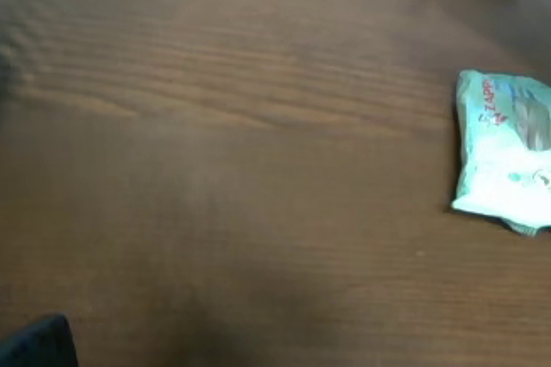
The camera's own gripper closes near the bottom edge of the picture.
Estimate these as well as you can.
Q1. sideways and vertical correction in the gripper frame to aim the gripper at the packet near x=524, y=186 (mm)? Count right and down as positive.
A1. 100, 71

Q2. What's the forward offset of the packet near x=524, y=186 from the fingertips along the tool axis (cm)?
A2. 18.5

